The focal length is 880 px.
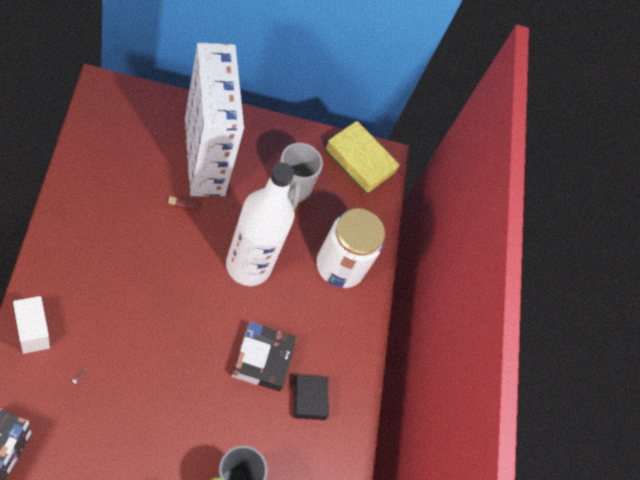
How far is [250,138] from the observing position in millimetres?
1577

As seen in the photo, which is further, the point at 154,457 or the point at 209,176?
the point at 209,176

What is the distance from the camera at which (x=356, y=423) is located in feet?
4.546

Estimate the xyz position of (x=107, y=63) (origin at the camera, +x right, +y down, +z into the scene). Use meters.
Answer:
(-0.441, -0.366, 1.837)

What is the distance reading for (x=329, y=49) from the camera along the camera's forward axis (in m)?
1.705

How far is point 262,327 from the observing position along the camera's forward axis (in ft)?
4.563

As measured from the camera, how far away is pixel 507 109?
4.275 feet

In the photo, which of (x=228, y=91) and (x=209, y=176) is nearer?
(x=228, y=91)

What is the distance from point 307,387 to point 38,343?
1.335 ft

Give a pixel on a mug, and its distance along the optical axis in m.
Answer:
(302, 167), 1.553 m

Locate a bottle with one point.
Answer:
(262, 229)

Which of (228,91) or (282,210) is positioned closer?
(282,210)

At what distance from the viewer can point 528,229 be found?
9.135 feet

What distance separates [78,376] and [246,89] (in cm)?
77.1

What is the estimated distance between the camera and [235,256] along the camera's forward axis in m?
1.391

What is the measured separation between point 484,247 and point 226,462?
1.566ft

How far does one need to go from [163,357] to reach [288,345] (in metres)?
0.194

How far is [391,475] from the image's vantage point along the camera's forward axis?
146.1cm

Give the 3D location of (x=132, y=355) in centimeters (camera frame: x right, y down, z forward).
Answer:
(-28.7, 17.7, 135.3)
